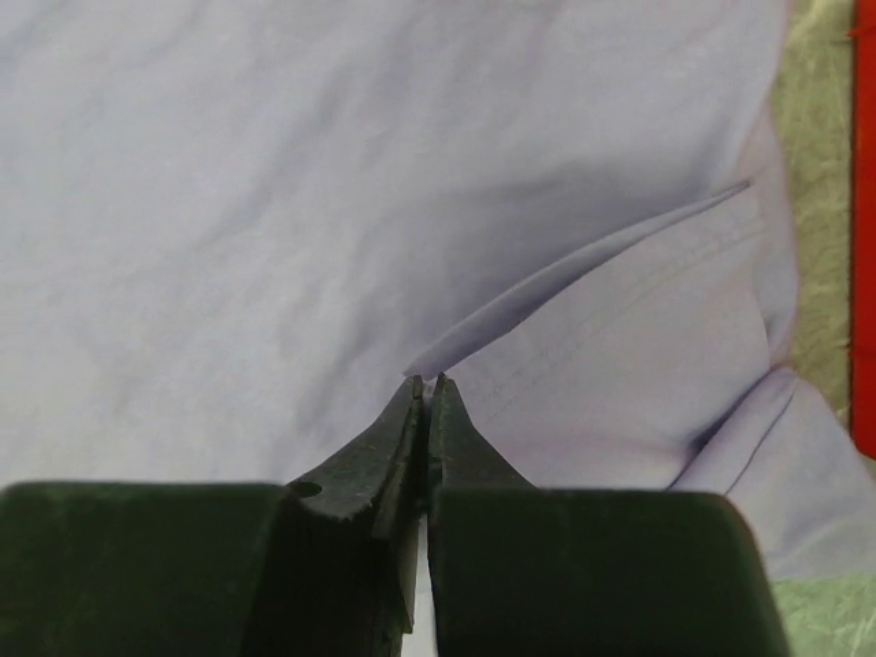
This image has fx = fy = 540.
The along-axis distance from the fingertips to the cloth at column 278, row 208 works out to 8.4 cm.
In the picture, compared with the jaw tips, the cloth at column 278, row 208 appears higher.
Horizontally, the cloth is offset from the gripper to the left.
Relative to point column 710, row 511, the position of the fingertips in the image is higher.
